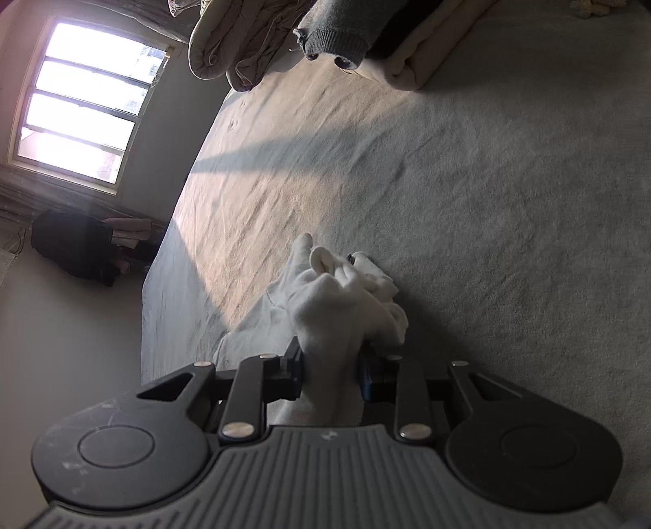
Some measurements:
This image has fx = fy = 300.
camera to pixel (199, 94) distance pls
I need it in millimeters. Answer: 1936 millimeters
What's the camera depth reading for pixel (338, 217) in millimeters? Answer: 290 millimeters
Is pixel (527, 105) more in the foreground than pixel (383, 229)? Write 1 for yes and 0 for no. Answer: 1
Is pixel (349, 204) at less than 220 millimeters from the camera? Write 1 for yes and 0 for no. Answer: 0
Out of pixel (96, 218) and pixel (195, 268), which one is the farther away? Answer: Pixel (96, 218)
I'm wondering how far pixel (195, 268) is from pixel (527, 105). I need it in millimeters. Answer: 740 millimeters
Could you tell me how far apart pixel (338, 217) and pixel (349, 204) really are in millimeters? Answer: 18 millimeters
